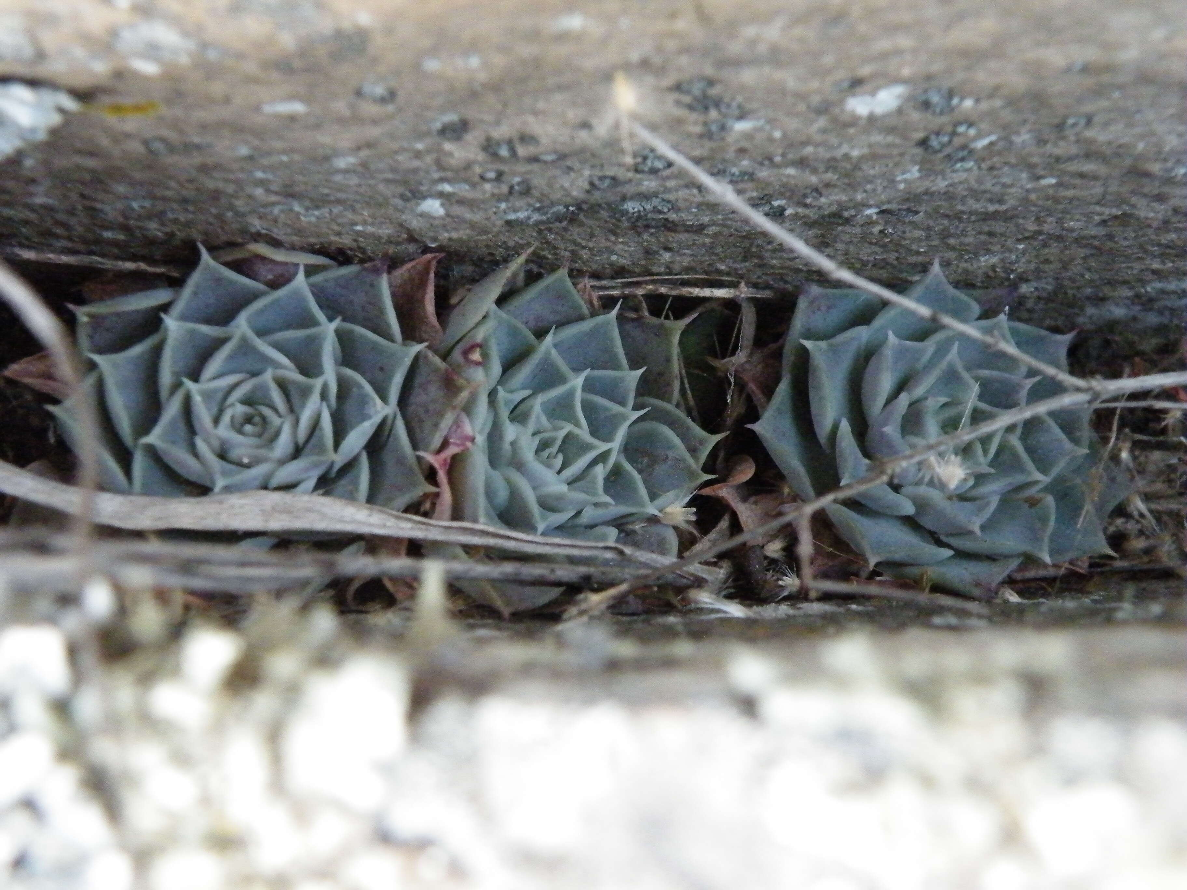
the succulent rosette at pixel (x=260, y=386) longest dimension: 75 millimetres
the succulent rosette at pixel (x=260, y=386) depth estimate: 279 millimetres
